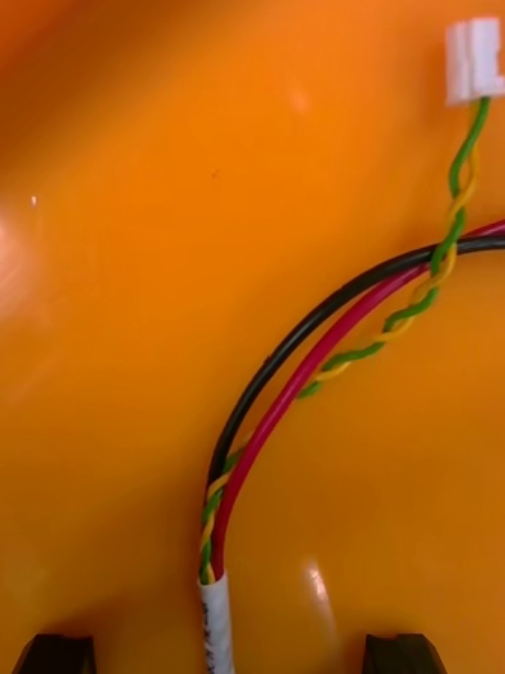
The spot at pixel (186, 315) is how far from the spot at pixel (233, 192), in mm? Just about 17 mm.
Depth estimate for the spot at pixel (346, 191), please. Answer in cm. The camera is 7.5 cm from the spot at pixel (346, 191).
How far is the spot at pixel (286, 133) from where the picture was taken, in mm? Close to 72 mm.
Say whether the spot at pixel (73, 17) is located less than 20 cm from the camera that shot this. yes
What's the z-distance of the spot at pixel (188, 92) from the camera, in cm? 7.0 cm from the camera.
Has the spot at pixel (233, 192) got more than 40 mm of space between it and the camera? yes
